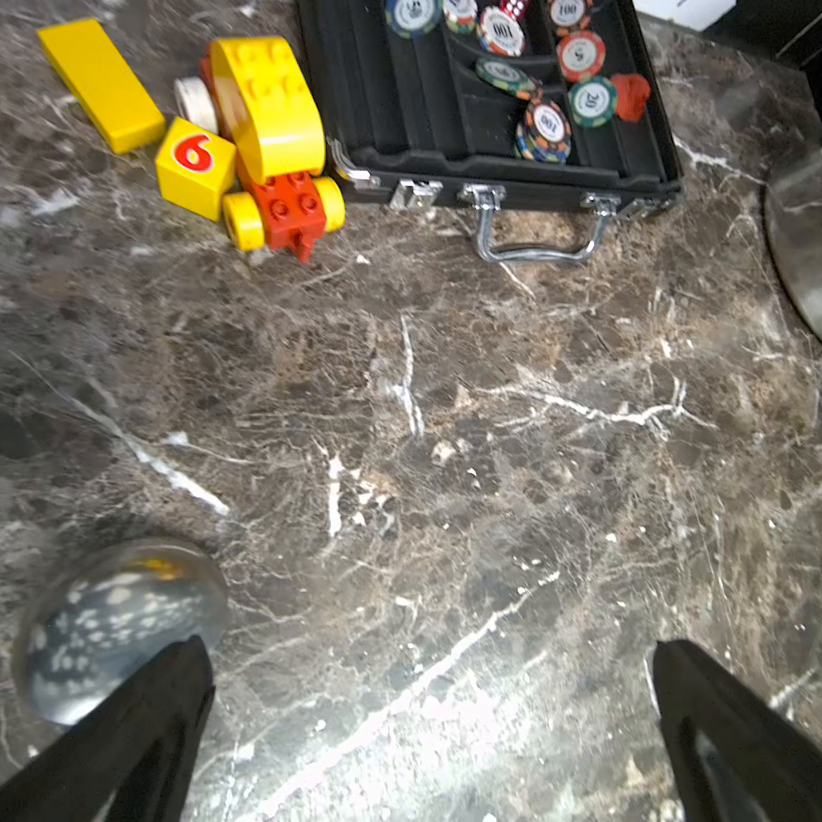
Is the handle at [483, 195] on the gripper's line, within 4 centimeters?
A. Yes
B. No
B
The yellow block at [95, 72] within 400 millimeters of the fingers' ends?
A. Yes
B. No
A
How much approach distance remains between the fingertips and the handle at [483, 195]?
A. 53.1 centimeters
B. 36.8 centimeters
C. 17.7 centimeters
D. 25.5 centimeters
D
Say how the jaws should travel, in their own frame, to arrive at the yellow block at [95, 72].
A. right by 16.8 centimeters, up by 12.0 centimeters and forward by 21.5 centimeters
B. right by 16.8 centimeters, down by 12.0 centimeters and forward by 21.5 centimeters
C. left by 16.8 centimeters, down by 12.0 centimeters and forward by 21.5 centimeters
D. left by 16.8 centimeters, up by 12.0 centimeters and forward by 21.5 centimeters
D
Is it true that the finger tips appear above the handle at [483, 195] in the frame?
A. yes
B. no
B
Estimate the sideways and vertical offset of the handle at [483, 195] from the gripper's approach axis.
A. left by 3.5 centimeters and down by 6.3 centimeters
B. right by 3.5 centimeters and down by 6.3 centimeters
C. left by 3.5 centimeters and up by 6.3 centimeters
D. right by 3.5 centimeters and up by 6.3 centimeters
D
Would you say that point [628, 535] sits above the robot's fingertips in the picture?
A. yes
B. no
A
